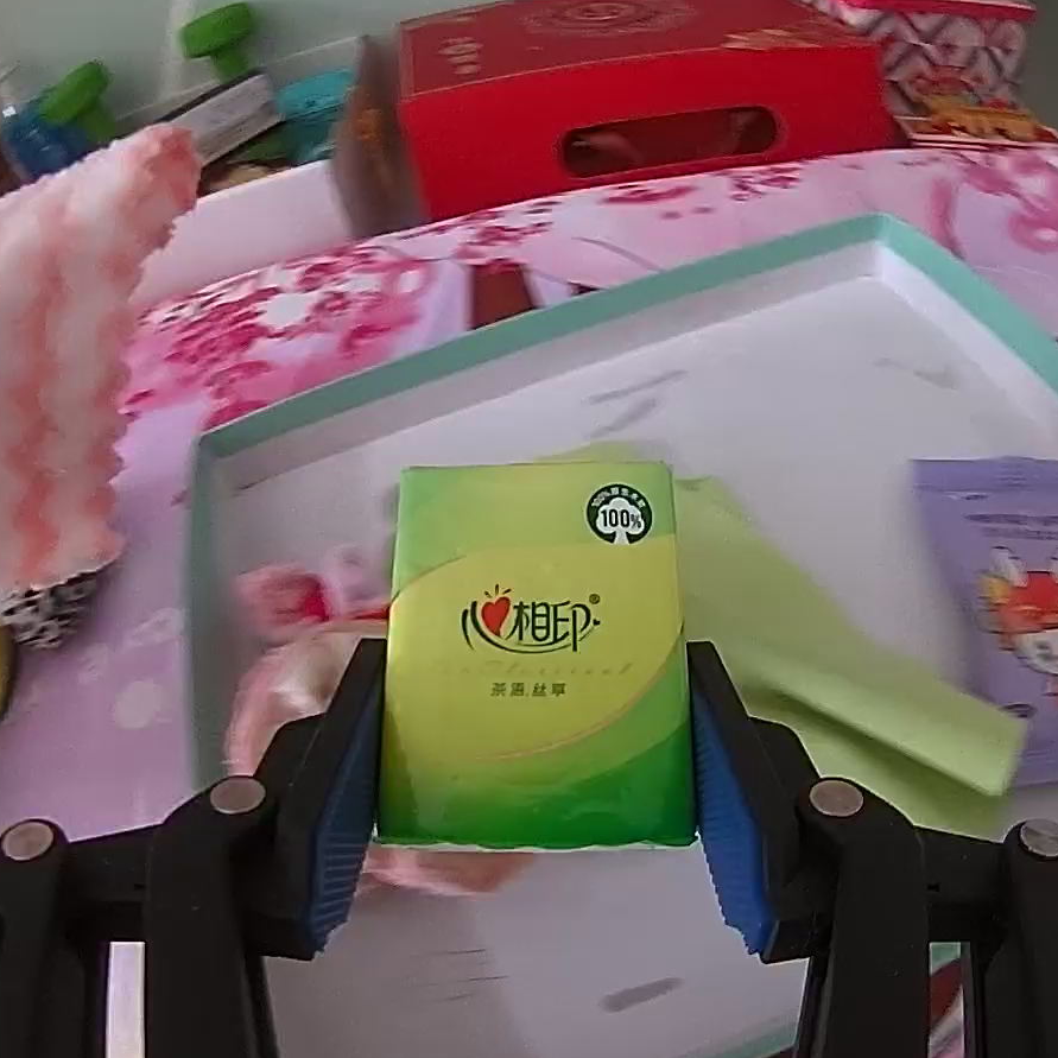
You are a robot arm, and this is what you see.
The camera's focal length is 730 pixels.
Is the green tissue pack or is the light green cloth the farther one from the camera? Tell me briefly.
The light green cloth, by depth.

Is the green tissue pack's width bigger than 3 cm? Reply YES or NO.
YES

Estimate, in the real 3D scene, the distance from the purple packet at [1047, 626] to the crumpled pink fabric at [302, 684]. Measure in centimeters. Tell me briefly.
Roughly 18.7 cm in a straight line.

